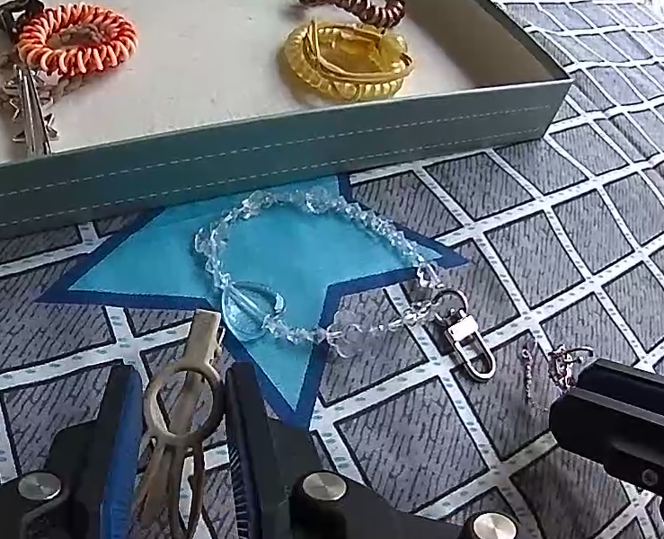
[request] How far into the scene is the spot at 6,266, counting from the camera? I need it in mm.
[reply] 154
[request] Taking 800 millimetres as the threshold, is the spot at 537,29 beyond it from the camera?
[reply] No
[request] ok so the spot at 367,216 and the spot at 510,476, which one is further away from the camera in this shot
[reply] spot at 367,216
[request] the depth at the spot at 634,46? I need it in mm.
[reply] 371
[request] I want to know how far the spot at 257,359 is from the camera. I need it in mm.
[reply] 159
[request] Depth of the spot at 127,206 from the viewer? I need it in mm.
[reply] 171
[request] Using depth, how far is the spot at 634,46 from the spot at 127,206? I need it in mm.
[reply] 404
[request] Give an estimate of the distance between the spot at 6,266 and the spot at 367,216. I need it in mm.
[reply] 124
